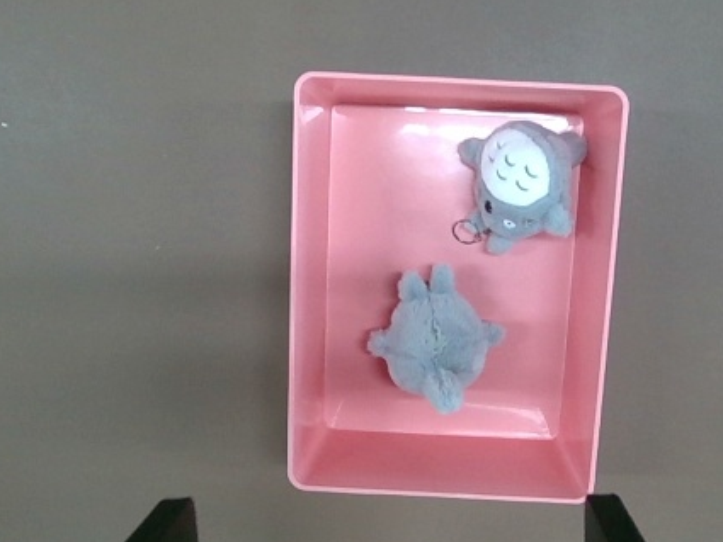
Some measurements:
- Estimate how far from the lens the point at (650, 265) is. Report lengths in inches. Just the number.
= 22.1
- Less than 10 in from the camera: is that where the point at (409, 410) is? (Y/N)
= N
- Camera distance of the point at (618, 446), in inches? Just the number.
= 23.2
- Give me the range from the camera to the point at (7, 287). Report lengths in inches. Just the number.
= 25.1
- I want to know how far the point at (552, 323) is from the camera. Report lengths in inches. Just the number.
= 22.9
- Tell me the distance from the viewpoint to the point at (630, 189). Report lengths in inches. Just the number.
= 21.8
- How far does the point at (322, 503) lie from the point of view of this shot, in inches? Just the number.
= 24.9
